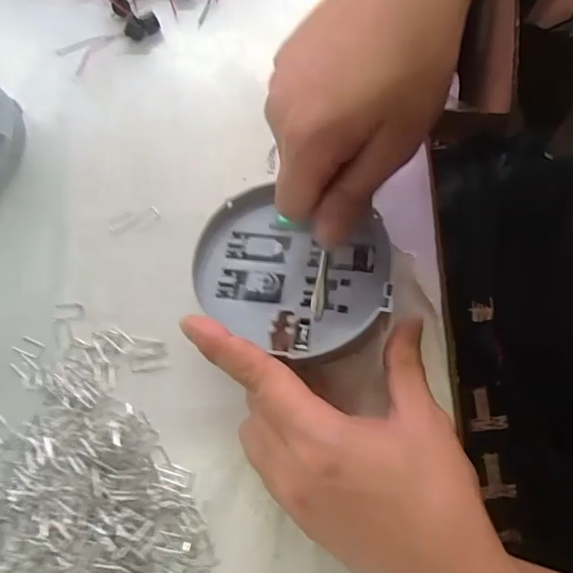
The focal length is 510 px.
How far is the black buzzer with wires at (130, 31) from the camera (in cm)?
33.0
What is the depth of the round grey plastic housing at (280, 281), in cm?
27.4
